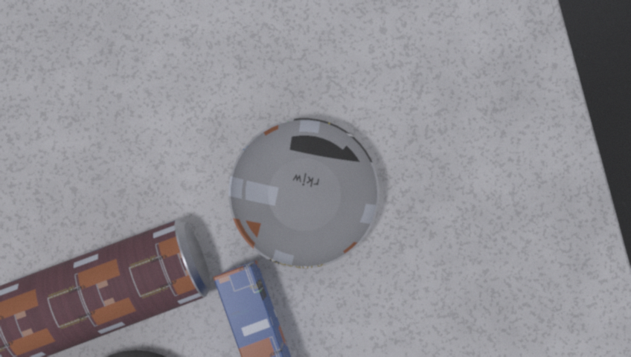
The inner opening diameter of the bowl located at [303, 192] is 94 millimeters.
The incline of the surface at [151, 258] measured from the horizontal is 17°.
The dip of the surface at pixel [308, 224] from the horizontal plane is 0°.
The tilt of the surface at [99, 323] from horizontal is 45°.
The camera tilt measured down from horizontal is 86°.
